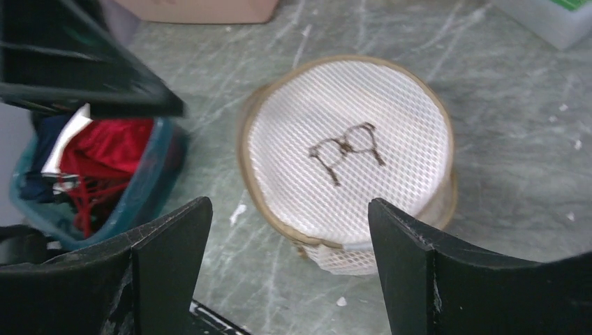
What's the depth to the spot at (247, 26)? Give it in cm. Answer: 53.9
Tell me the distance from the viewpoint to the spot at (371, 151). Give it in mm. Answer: 235
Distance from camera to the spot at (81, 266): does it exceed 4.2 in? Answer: no
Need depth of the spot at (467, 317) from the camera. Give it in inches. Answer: 2.4
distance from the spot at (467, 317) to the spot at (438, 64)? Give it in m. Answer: 0.353
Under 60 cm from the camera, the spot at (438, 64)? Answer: yes
